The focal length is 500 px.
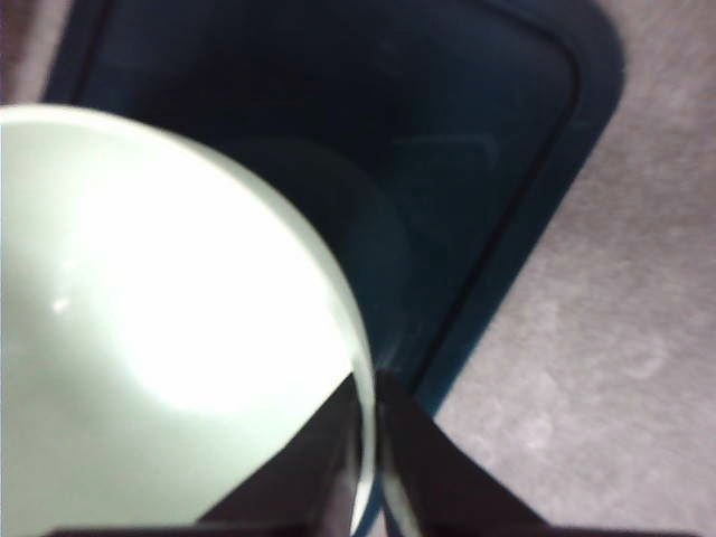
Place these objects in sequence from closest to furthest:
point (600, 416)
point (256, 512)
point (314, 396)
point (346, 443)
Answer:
point (256, 512) < point (346, 443) < point (314, 396) < point (600, 416)

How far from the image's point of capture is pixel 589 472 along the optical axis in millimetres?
168

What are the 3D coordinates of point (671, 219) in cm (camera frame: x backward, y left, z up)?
(-14.9, -8.9, 1.4)

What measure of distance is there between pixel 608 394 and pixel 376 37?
0.430ft

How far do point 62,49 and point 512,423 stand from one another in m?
0.19

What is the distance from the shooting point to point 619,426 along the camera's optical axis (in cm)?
16.4

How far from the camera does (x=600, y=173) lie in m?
0.15

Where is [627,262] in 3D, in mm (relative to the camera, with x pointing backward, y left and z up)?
(-153, -78, 1)

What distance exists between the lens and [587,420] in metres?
0.17

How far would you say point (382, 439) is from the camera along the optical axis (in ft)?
0.33

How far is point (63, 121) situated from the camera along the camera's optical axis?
10.1 cm

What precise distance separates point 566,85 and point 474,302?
0.221ft

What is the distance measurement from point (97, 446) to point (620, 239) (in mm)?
169

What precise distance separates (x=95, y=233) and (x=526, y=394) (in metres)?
0.14

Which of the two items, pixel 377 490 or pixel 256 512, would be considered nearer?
pixel 256 512

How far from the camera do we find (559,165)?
146 mm

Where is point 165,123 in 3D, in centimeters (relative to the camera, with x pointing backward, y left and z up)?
(-16.1, 6.4, 4.5)

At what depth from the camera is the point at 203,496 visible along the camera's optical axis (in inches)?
5.82

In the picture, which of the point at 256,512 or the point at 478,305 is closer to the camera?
the point at 256,512

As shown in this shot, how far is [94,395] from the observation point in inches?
6.19

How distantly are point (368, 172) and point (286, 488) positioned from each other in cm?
10.2

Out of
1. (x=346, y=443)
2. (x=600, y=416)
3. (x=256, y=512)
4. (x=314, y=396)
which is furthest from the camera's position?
(x=600, y=416)
